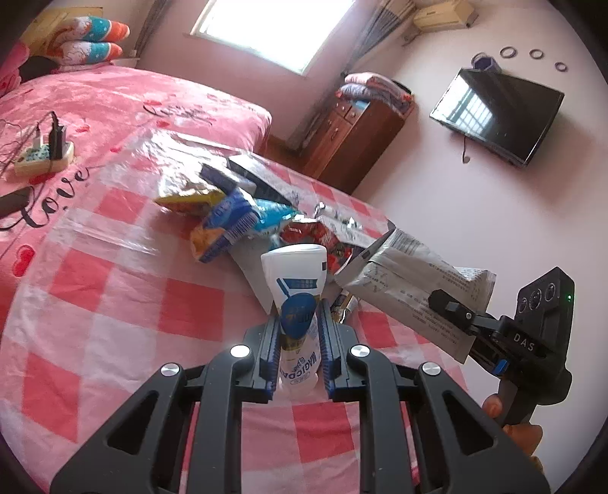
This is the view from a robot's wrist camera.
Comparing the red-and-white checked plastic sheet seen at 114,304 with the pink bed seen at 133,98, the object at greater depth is the pink bed.
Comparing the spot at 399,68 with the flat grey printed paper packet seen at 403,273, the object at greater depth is the spot at 399,68.
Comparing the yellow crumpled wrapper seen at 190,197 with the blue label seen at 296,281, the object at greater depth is the yellow crumpled wrapper.
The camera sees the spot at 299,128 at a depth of 234.7 cm.
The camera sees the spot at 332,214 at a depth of 39.4 cm.
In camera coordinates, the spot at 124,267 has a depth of 16.6 cm.
